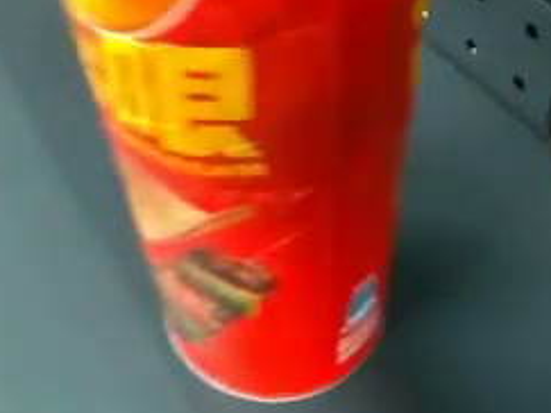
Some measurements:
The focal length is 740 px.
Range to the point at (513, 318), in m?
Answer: Roughly 0.238 meters from the viewpoint.
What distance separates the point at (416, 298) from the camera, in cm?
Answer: About 24.3 centimeters from the camera.
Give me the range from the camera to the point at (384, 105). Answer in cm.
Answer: The camera is 13.8 centimeters from the point at (384, 105).
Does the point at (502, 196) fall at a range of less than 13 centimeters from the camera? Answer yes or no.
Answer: no
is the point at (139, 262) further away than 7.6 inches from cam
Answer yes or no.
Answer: yes
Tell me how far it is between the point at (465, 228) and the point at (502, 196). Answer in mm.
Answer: Around 19 millimeters.
